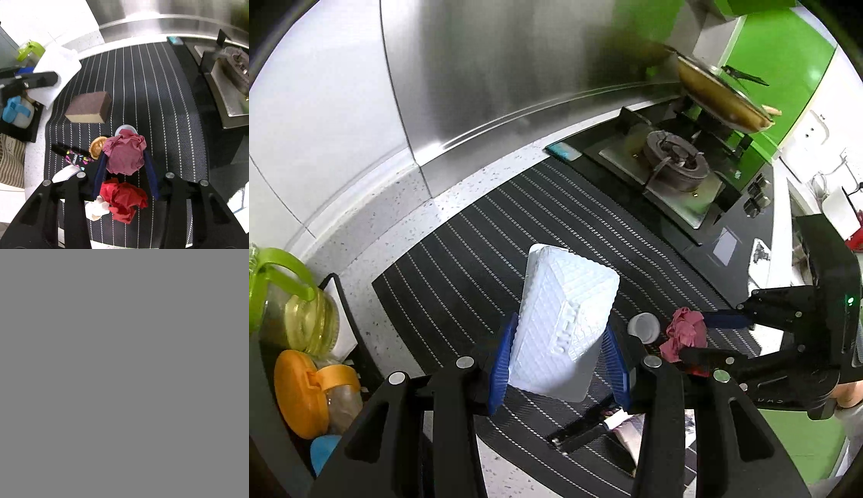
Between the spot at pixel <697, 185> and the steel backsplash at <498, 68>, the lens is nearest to the steel backsplash at <498, 68>.
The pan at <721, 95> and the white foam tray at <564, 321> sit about 587 millimeters from each other.
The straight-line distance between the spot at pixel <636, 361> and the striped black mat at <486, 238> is 216 millimeters.
